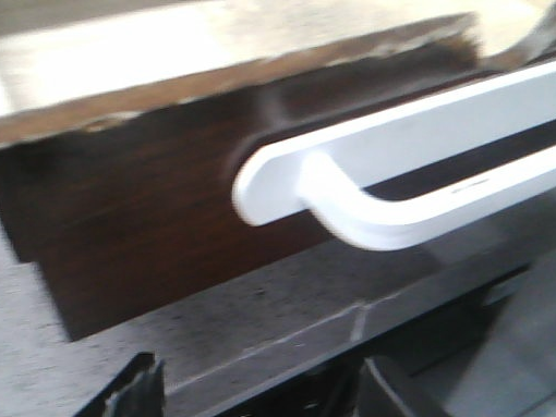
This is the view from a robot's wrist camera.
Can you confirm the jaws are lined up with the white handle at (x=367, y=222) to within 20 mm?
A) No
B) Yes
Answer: A
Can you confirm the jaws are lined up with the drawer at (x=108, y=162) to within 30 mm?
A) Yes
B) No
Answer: B
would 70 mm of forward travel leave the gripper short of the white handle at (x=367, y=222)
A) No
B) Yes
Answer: A
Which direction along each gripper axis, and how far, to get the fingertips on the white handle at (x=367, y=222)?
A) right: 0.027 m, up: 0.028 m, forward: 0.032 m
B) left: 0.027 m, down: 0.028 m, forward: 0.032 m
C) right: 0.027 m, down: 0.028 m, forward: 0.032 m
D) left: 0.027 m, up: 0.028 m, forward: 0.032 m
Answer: A
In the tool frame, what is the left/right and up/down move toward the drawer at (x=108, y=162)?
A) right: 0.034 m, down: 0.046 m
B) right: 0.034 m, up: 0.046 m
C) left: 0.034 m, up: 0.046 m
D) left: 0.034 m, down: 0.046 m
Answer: C
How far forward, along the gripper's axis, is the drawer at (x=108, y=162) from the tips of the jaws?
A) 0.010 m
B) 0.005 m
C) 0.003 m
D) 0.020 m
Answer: D
